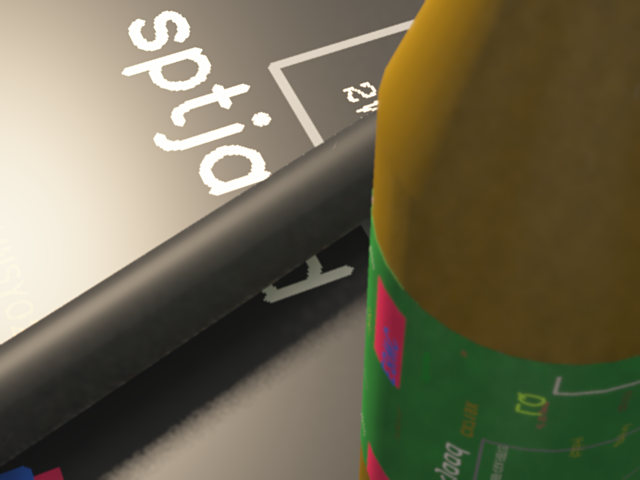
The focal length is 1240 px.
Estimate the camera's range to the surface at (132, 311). 30.3cm.
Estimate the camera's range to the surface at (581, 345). 18.2cm.
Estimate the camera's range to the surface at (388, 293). 20.2cm.
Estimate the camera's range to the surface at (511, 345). 18.5cm.
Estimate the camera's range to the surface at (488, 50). 16.0cm.
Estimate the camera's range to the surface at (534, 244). 16.8cm.
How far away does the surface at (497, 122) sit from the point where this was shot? 16.2cm.
